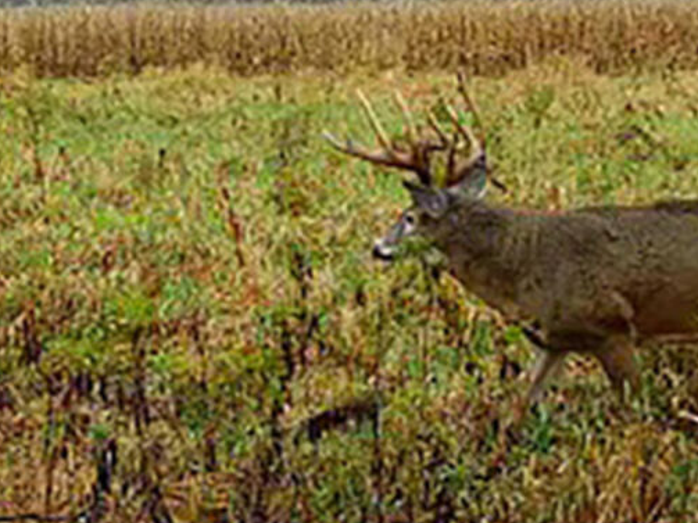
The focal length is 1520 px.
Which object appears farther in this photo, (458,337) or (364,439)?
(458,337)

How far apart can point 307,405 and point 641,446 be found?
3.96ft

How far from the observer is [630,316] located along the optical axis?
4637 mm

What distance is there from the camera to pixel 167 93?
1424 centimetres

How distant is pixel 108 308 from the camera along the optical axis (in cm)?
582

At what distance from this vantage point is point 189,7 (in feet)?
65.9

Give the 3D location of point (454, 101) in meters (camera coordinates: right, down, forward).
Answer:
(0.91, -1.39, 13.23)

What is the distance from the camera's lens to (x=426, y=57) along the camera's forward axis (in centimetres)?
1838

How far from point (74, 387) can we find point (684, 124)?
24.0ft

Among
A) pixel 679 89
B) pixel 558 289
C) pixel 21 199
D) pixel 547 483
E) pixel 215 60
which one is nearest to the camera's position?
pixel 547 483

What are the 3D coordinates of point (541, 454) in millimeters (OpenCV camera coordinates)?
(540, 541, 4276)

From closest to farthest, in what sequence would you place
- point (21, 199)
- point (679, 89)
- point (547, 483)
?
point (547, 483), point (21, 199), point (679, 89)

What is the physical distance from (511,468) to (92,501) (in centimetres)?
117

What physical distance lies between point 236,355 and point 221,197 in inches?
115

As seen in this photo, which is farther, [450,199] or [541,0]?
[541,0]

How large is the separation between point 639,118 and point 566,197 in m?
3.73

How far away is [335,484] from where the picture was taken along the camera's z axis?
389 centimetres

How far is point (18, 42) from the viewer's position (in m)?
17.9

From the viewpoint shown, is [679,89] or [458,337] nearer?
[458,337]

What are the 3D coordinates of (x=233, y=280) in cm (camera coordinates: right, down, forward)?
(-48, 8, 626)

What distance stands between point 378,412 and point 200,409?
0.64 metres

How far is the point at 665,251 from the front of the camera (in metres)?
4.66

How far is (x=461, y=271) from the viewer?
16.1 feet
